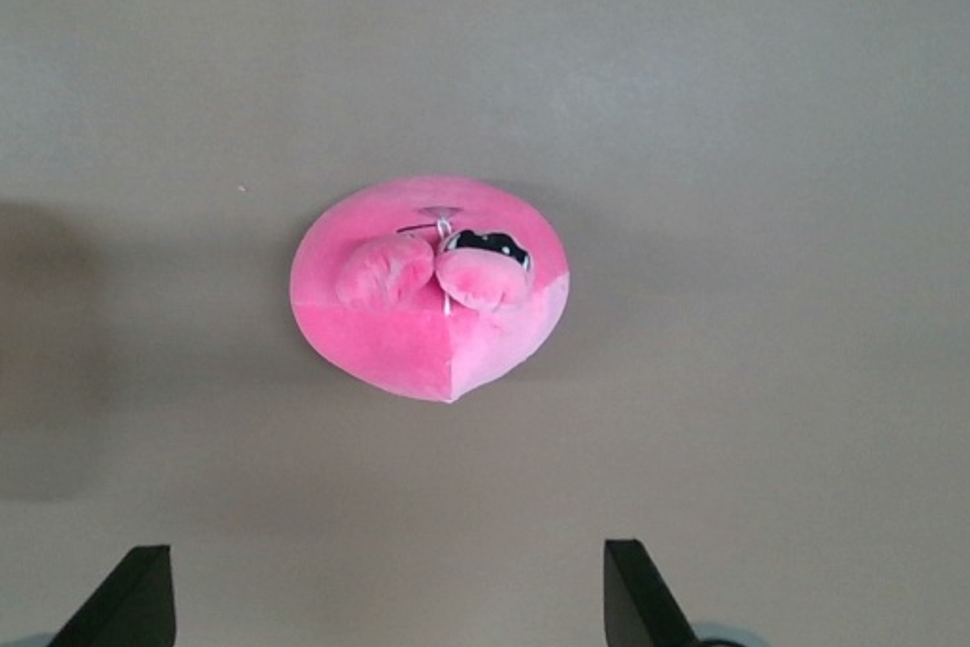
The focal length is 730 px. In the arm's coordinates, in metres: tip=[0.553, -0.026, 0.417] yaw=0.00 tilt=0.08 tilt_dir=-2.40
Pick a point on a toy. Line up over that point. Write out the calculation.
Toy: pixel (431, 278)
Spot straight below the gripper: (443, 315)
Offset right in the image ~ -0.006 m
Offset up in the image ~ 0.022 m
Image right, in the arm's axes = (cos(yaw), sin(yaw)) = (cos(0.00), sin(0.00)) = (1.000, 0.000)
Image up, in the arm's axes = (-sin(yaw), cos(yaw)) = (0.000, 1.000)
Move = offset right * image right + offset up * image up = -0.006 * (1.000, 0.000) + 0.022 * (0.000, 1.000) = (-0.006, 0.022) m
New position = tip + move = (0.553, -0.026) + (-0.006, 0.022) = (0.547, -0.004) m
Distance to move = sqrt((-0.006)**2 + 0.022**2) = 0.023 m
Lined up to begin with (within 0.02 m)? 0.023 >= 0.02, so no
